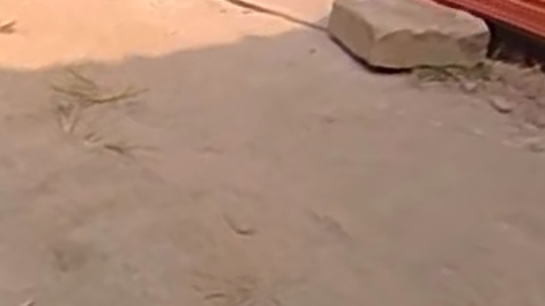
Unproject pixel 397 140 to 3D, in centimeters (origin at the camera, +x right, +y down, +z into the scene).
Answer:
(18.1, -1.7, 144.7)

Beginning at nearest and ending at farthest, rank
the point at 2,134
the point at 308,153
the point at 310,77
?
the point at 2,134 < the point at 308,153 < the point at 310,77

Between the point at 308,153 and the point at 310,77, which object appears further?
the point at 310,77

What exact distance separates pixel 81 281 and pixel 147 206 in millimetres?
144

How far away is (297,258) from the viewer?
1.121 metres

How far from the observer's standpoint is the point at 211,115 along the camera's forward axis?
146.2cm

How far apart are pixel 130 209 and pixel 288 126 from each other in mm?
434

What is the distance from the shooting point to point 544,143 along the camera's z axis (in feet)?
4.817

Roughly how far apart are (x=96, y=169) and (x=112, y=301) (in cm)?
24.8

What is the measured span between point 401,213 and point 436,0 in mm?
601

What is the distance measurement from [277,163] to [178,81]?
0.940ft

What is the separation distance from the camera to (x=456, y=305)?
109.9 cm

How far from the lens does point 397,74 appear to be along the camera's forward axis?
1653 mm

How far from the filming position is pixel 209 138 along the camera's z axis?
1.396m

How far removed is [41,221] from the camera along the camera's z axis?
1.120 m

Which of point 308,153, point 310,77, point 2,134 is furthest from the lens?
point 310,77

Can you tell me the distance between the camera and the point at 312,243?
1.147 meters

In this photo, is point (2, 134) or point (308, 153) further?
point (308, 153)

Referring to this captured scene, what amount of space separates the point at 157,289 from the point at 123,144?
29.5 cm

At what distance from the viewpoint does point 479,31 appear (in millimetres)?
1660

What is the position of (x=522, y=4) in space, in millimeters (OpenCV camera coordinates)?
(377, -225, 1534)

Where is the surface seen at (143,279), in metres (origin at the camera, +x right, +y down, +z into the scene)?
(-0.139, 0.138, 1.030)
